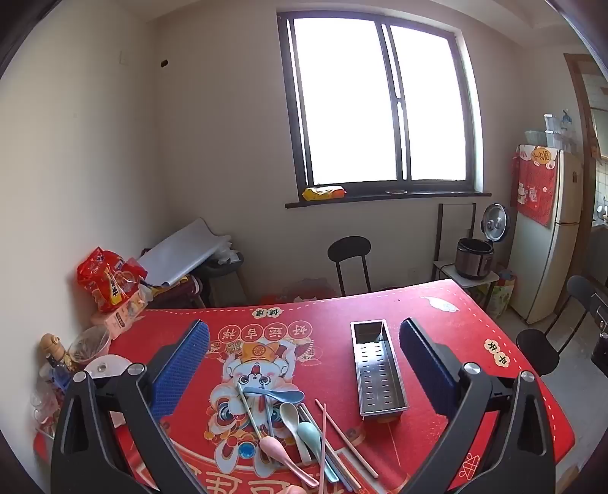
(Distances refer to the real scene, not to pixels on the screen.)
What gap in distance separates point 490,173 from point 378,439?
192.1cm

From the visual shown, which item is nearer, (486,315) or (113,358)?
(113,358)

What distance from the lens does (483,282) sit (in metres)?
1.18

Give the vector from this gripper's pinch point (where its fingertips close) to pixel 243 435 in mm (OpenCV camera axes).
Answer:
(-119, 338, 230)

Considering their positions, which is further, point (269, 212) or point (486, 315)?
point (269, 212)

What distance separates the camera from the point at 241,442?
0.34 meters

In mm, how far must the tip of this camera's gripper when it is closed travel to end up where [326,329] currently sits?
565

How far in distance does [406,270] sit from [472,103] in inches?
58.13

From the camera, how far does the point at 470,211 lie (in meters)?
1.41

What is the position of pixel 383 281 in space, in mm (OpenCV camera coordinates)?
(586, 208, 1617)

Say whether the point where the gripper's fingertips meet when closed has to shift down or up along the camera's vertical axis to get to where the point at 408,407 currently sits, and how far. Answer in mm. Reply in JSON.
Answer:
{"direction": "down", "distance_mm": 260}

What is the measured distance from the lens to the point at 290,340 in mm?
629

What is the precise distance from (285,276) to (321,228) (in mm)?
396

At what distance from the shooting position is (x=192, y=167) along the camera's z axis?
1.28 metres

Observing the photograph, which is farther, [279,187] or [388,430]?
[279,187]

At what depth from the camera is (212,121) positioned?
1188 mm

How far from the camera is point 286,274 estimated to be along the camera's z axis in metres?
1.55

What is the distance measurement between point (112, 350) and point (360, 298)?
0.92m

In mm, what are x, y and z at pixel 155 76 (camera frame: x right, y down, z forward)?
(-999, -1203, 1010)

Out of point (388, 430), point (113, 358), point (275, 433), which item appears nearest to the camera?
point (388, 430)

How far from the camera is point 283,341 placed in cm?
62.9

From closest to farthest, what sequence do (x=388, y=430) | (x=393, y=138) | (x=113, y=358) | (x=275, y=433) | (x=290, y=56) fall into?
(x=388, y=430) → (x=275, y=433) → (x=113, y=358) → (x=290, y=56) → (x=393, y=138)

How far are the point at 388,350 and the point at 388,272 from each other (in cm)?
113.5

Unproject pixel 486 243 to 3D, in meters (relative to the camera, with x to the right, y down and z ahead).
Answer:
(1.252, -0.063, 1.223)

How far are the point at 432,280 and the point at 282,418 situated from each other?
1.63 meters

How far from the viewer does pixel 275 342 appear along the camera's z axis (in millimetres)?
629

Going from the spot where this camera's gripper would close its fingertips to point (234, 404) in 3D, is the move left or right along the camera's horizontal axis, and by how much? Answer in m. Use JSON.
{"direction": "left", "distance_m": 0.153}
